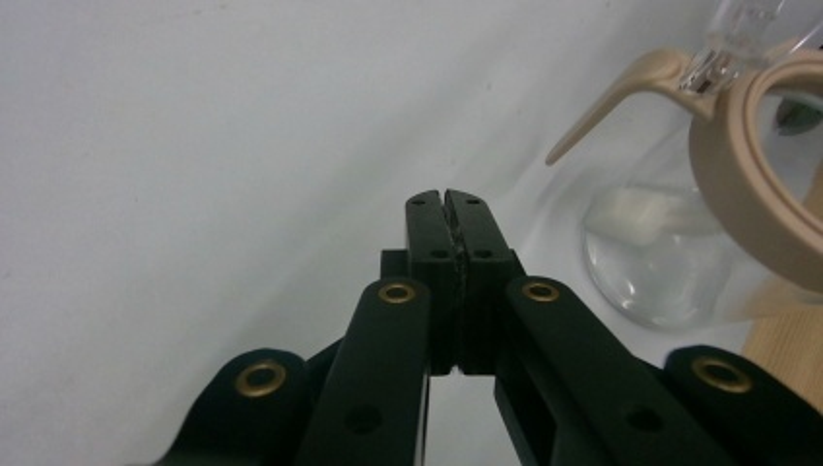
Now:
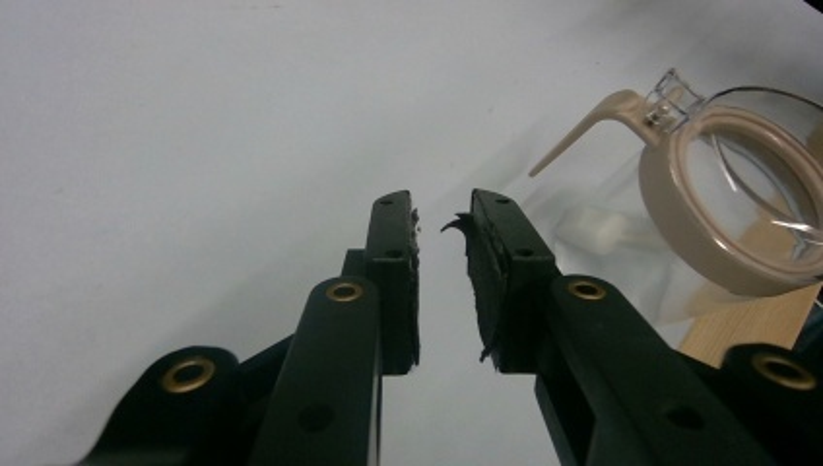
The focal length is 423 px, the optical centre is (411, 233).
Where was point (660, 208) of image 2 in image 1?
[729, 205]
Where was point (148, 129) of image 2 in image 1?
[94, 186]
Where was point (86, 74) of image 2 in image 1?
[13, 133]
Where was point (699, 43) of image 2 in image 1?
out of view
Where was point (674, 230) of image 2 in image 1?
[752, 232]
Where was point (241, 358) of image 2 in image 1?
hidden
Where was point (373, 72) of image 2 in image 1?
[345, 68]
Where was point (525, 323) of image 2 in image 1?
on the gripper
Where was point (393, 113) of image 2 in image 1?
[374, 113]
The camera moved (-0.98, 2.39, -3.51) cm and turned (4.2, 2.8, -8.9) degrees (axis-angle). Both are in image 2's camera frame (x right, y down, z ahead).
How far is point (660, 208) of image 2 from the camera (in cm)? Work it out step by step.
Match in image 1: (729, 205)
Lens distortion: small
With the camera's turn undone = (729, 205) rotated by (-4.2, -2.8, 8.9) degrees = (697, 283)
Parallax in y = 283 − 208 = 75 px
Pixels from centre = 283 − 233 = 50 px
Depth = (focal length × move down − pixels from centre × move ahead) ÷ parallax = (423 × 2.39 − 50 × (-3.51)) ÷ 75 = (1010.97 − (-175.5)) ÷ 75 = 1186.47 ÷ 75 = 15.8 cm
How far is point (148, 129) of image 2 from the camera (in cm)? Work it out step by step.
Match in image 1: (94, 186)
Lens distortion: small
With the camera's turn undone = (94, 186) rotated by (-4.2, -2.8, 8.9) degrees = (73, 165)
Parallax in x = 73 − 148 = -75 px
Pixels from centre = 73 − 411 = -338 px
Depth = (focal length × move right − pixels from centre × move ahead) ÷ parallax = (423 × (-0.98) − (-338) × (-3.51)) ÷ (-75) = (-414.54 − 1186.38) ÷ (-75) = -1600.92 ÷ (-75) = 21.3 cm
